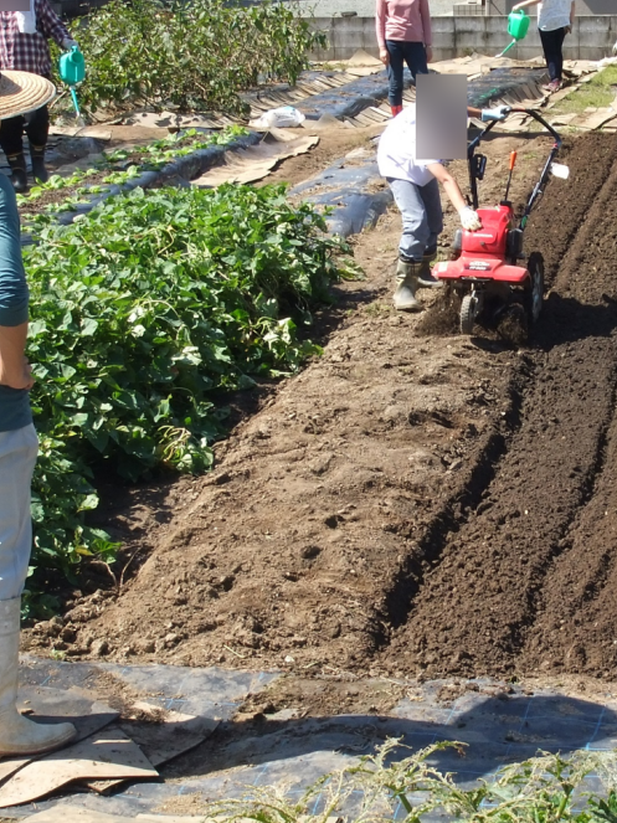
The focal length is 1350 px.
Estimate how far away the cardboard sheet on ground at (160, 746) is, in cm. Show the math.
Endpoints: (90, 789), (214, 717)
Physical span ≈ 40.6 cm
Span in the image = √((214 - 90)² + (789 - 717)²) = 143 px
Depth = focal length · physical span / span in the image = 1350 · 40.6 / 143 = 383.3 cm
